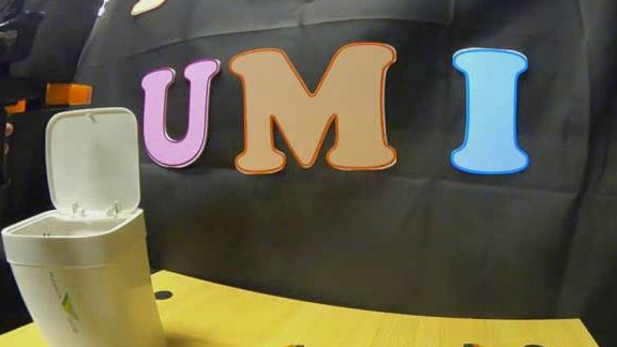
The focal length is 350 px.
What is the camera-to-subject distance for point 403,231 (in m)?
0.647

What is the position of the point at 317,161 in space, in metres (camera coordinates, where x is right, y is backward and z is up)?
(0.018, -0.705, 0.029)

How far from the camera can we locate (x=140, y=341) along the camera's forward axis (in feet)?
1.320

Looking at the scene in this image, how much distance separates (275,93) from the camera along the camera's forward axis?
28.83 inches

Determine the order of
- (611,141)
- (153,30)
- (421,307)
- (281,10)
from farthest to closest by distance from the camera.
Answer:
1. (153,30)
2. (281,10)
3. (421,307)
4. (611,141)

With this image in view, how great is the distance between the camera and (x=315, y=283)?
2.384 ft

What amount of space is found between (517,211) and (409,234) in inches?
8.39

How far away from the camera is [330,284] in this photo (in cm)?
71.4

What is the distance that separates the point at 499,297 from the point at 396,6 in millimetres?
692

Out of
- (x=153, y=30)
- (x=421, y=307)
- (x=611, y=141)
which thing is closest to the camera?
(x=611, y=141)

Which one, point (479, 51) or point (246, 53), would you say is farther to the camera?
point (246, 53)

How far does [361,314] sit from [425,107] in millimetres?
484

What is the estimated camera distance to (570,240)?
51.7cm

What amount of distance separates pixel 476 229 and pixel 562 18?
0.526 metres

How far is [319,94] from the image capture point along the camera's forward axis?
2.279 ft

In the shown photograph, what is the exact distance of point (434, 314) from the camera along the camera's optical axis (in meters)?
0.631

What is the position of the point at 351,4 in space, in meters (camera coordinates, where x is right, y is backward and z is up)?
(0.070, -0.666, 0.407)

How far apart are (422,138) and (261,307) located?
1.677 feet

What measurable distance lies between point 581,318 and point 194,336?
2.552 ft

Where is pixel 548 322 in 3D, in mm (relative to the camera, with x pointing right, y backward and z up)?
(474, -524, -329)

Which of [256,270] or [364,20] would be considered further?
[256,270]

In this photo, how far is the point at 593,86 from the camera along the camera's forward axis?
1.604ft

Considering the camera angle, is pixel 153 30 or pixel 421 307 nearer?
pixel 421 307
